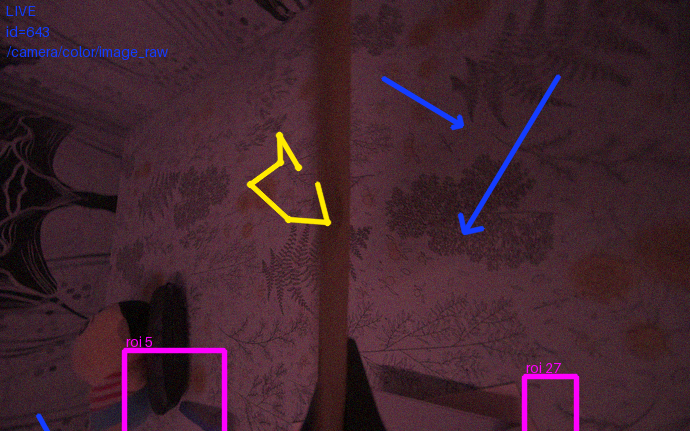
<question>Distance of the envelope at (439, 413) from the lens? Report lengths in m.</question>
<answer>It's about 0.183 m away.</answer>
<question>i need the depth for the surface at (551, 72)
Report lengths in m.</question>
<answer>Maybe 0.191 m.</answer>
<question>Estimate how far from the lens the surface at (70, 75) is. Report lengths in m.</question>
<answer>Looks like 0.475 m.</answer>
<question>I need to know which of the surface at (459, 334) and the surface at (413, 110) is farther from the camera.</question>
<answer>Looks like the surface at (413, 110).</answer>
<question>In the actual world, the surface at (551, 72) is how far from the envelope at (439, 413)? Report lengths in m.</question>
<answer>approx 0.263 m</answer>
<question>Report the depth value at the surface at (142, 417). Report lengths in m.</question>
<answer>Depth: 0.350 m.</answer>
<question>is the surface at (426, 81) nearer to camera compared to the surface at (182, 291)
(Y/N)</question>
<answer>Y</answer>
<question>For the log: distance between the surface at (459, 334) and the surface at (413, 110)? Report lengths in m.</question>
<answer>Around 0.197 m.</answer>
